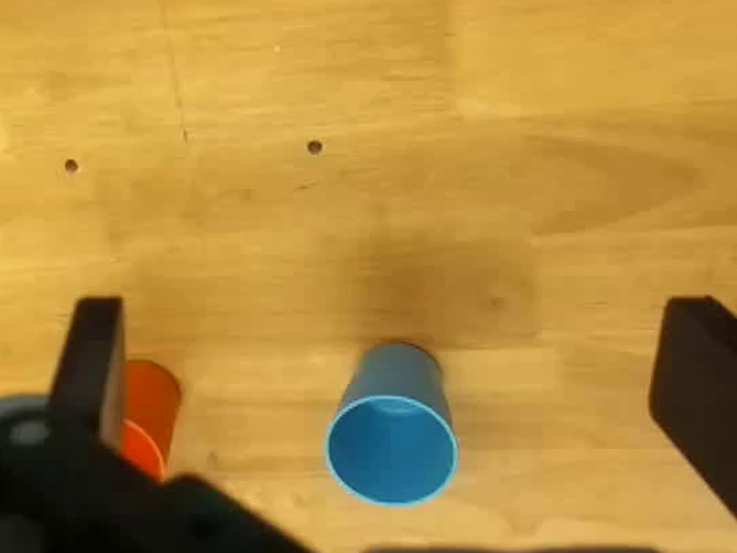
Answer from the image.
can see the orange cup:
Y
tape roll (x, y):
can't see any tape roll
